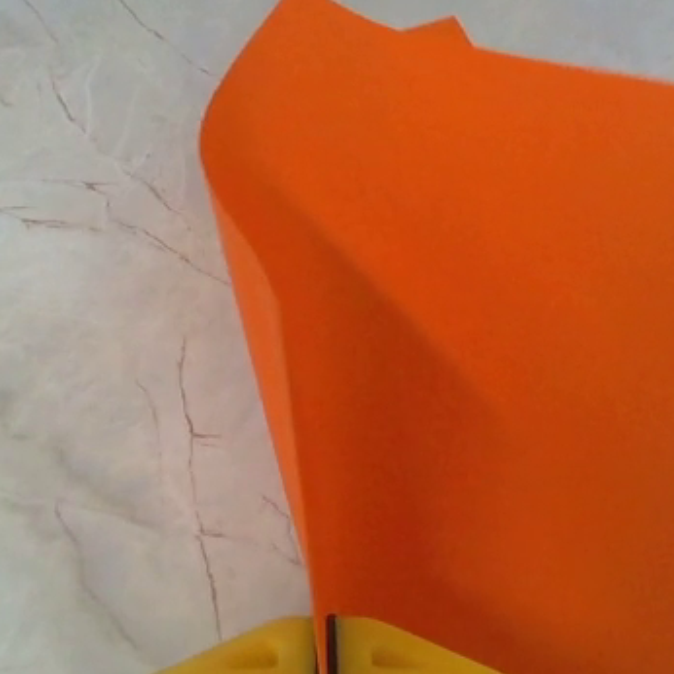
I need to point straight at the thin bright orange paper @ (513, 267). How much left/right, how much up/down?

Approximately 3.0 centimetres right and 3.4 centimetres up.

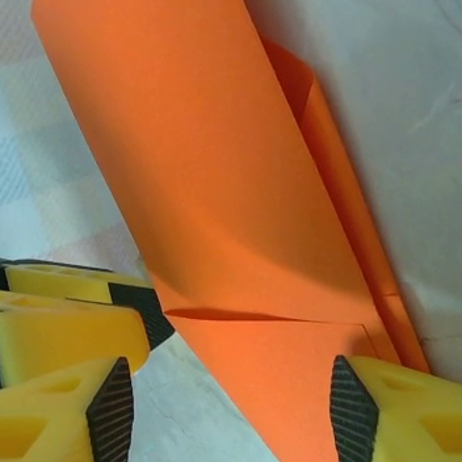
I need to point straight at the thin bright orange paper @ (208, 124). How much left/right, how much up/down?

Approximately 0.5 centimetres left and 3.7 centimetres up.

